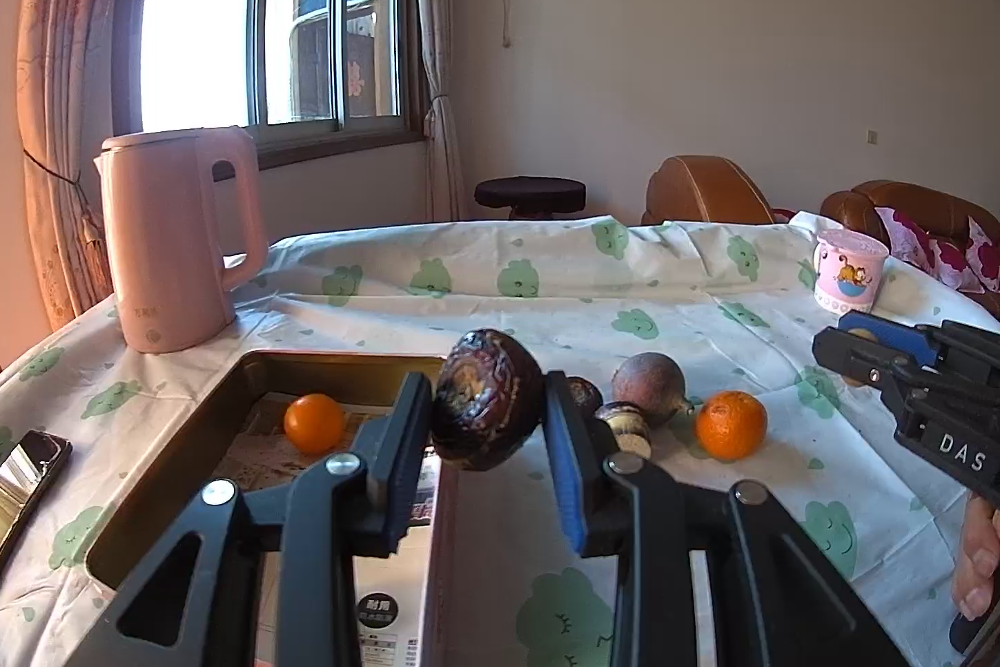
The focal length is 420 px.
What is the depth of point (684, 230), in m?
0.48
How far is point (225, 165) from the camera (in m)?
1.11
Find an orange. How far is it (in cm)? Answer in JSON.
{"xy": [732, 423], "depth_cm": 20.2}
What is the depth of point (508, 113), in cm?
247.7
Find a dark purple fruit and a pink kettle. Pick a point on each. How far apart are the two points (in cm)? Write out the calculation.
Dark purple fruit: pixel (487, 407), depth ~ 10.5 cm
Pink kettle: pixel (172, 282), depth ~ 32.8 cm
Gap in the image plane ~ 30.4 cm
Depth gap = 32.8 - 10.5 = 22.3 cm
Total distance = sqrt(gap in the image plane**2 + depth gap**2) = sqrt(30.4**2 + 22.3**2) = 37.7 cm
